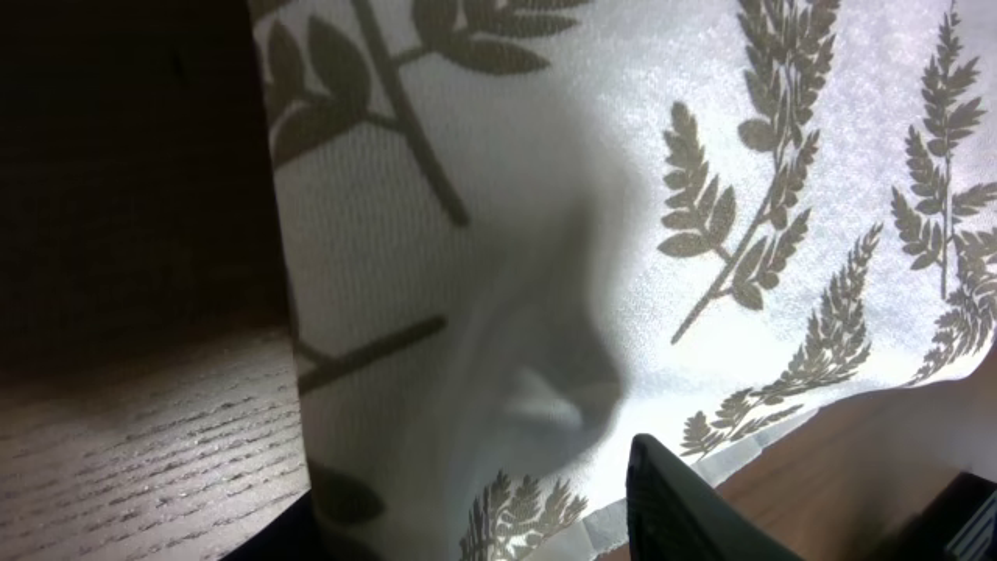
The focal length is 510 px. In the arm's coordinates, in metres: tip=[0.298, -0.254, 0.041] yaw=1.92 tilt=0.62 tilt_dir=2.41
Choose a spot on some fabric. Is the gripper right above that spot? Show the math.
Fabric: at (639, 201)
Going straight down, the gripper lands at: (397, 376)
Offset right in the picture: about 0.045 m
Offset up in the picture: about 0.047 m
Picture right, in the arm's axes = (cos(yaw), sin(yaw)) = (cos(1.92), sin(1.92)) = (-0.342, 0.940)
Picture up, in the arm's axes = (-sin(yaw), cos(yaw)) = (-0.940, -0.342)
Move = offset right * picture right + offset up * picture up = 0.045 * (-0.342, 0.940) + 0.047 * (-0.940, -0.342) = (-0.060, 0.026) m
Target = tip + move = (0.298, -0.254) + (-0.060, 0.026) = (0.238, -0.228) m
Length of the move = sqrt((-0.060)^2 + 0.026^2) = 0.065 m
Lined up (within 0.02 m)? 0.065 >= 0.02, so no
